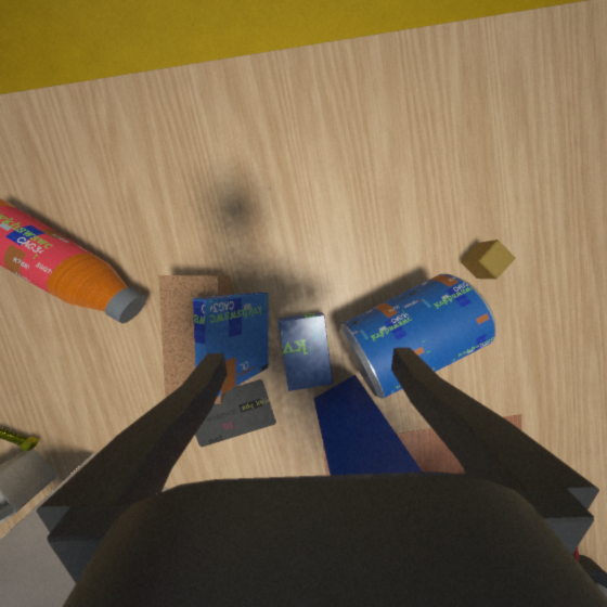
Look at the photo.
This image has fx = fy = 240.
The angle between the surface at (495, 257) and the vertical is 90 degrees.
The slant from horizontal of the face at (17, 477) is 90 degrees.
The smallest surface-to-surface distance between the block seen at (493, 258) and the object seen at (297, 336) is 6.1 in.
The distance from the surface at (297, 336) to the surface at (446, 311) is 5.0 in.
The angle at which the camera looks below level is 82 degrees.
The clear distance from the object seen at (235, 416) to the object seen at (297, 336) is 1.0 in.
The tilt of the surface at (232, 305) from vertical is 32 degrees.
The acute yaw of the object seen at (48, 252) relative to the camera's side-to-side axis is 34 degrees.
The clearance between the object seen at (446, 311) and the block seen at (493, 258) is 1.5 in.
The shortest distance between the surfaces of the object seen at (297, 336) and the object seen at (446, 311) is 0.5 in.
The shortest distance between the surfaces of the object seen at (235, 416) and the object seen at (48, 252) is 3.9 in.
